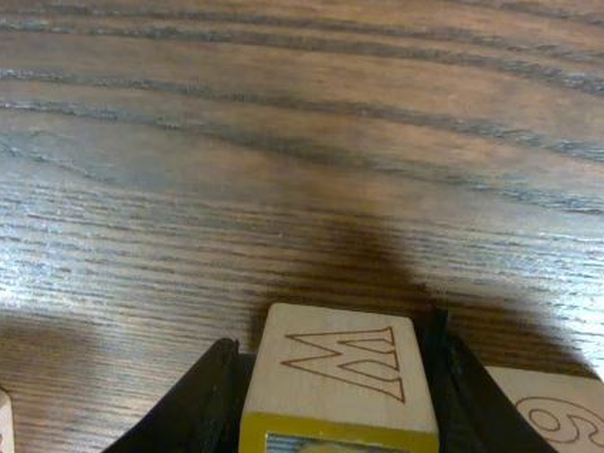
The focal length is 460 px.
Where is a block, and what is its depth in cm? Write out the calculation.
Location: (338, 398)
Edge pixels: (251, 378), (424, 378)
Span in the image = 424 - 251 = 173 px
Actual span ~ 2.9 cm
Distance from the camera = focal length * actual span / span in the image = 460 * 2.9 / 173 = 7.7 cm
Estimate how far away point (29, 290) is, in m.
0.100
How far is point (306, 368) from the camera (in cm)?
7.7
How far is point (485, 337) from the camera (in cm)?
9.6
